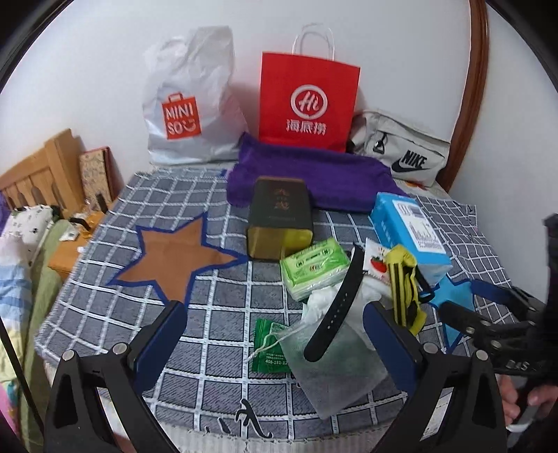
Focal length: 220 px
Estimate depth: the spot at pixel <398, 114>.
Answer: I'd say 20.1 inches.
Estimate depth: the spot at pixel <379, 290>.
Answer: I'd say 8.3 inches.
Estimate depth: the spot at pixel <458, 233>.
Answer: I'd say 14.8 inches.
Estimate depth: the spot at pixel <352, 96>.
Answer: I'd say 15.6 inches.
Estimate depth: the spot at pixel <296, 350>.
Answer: I'd say 7.2 inches.
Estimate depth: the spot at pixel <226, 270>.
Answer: I'd say 10.4 inches.
